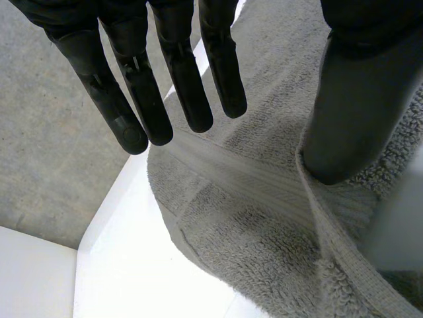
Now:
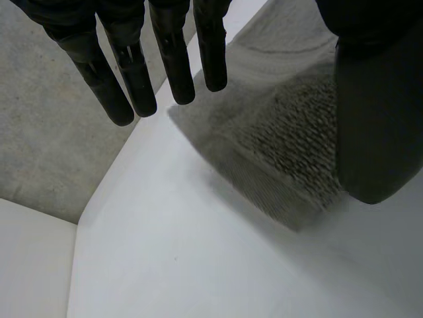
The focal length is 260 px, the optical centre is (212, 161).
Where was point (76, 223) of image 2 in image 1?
[76, 248]
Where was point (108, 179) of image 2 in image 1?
[106, 203]
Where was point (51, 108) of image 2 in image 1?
[53, 140]
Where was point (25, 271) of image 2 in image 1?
[30, 294]
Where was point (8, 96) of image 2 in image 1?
[14, 132]
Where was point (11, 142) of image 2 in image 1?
[15, 174]
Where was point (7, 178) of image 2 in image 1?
[11, 208]
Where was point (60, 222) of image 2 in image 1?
[61, 248]
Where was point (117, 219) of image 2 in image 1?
[117, 238]
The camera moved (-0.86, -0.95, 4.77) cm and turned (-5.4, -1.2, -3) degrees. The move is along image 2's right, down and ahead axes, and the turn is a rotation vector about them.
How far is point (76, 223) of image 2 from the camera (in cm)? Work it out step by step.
Same point in image 1: (76, 248)
Lens distortion: small
With the camera's turn undone = (76, 248) rotated by (5.4, 1.2, 3) degrees = (83, 214)
Parallax in y = 214 - 223 = -9 px, too small to triangulate
Depth ≈ 61.6 cm
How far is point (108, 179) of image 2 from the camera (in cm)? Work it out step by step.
Same point in image 1: (106, 203)
Lens distortion: small
With the camera's turn undone = (106, 203) rotated by (5.4, 1.2, 3) degrees = (112, 173)
Parallax in y = 173 - 179 = -6 px, too small to triangulate
Depth ≈ 55.8 cm
